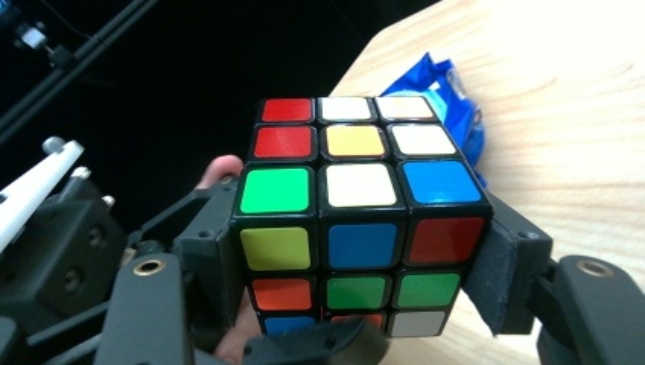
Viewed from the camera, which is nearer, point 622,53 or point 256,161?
point 256,161

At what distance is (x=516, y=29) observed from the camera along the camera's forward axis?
323mm

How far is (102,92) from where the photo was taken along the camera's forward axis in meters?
0.94

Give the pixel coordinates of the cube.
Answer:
(358, 183)

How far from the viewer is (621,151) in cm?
17.9

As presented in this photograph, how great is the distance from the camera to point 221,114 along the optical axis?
1.11 meters

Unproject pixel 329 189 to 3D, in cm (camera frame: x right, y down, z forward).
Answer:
(0.2, 0.2, 7.5)

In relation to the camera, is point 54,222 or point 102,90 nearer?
point 54,222

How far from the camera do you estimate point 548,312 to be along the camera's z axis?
0.07 meters

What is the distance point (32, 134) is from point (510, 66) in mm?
1089

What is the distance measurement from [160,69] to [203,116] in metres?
0.18

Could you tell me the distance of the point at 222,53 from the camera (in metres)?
1.10

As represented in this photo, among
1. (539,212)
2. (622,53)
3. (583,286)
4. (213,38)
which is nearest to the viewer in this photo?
(583,286)

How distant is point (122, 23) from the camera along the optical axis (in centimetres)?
95.0

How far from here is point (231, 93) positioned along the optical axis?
1123mm

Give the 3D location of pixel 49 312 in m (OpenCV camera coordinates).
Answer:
(-0.087, 0.042, 0.106)

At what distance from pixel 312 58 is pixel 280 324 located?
4.272 ft
